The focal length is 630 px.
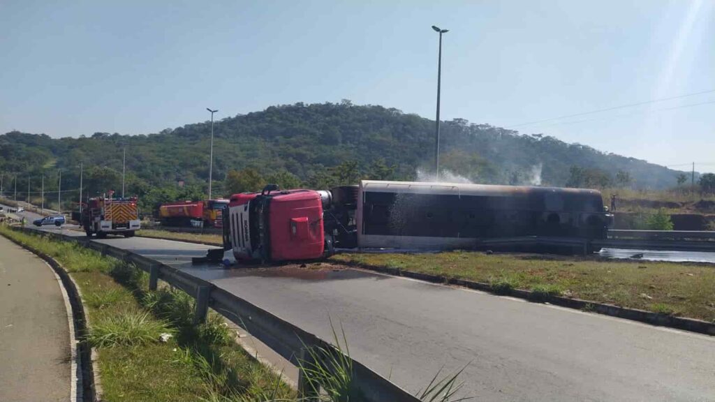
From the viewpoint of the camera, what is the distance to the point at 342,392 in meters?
3.85

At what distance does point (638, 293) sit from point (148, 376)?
8514 mm

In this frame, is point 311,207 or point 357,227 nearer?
point 311,207

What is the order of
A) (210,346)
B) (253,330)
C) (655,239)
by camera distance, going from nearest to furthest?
(253,330) < (210,346) < (655,239)

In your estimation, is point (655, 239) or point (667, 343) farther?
point (655, 239)

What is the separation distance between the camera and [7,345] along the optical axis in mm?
8695

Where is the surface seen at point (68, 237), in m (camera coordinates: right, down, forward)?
(-12.15, 1.54, 26.64)

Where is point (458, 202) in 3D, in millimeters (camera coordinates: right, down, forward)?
(3647, 63, 22875)

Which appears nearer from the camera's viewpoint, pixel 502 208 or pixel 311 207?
pixel 311 207

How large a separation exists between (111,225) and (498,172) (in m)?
25.9

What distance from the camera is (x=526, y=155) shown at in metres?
59.3

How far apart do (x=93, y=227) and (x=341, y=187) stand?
23926mm

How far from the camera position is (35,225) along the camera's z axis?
73.4m

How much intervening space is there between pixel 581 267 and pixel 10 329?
12532mm

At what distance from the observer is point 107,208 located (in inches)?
1559

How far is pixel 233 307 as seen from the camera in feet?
22.0

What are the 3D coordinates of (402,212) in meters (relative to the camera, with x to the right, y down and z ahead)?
(1.60, 0.41, 22.55)

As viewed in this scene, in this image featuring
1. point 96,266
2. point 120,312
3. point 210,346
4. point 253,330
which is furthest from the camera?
point 96,266

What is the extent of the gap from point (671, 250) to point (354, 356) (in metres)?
15.2

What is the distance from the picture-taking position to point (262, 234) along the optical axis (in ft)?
61.2

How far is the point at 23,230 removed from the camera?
43688 mm

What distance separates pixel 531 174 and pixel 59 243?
30188mm

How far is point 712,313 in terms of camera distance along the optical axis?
9.26 metres
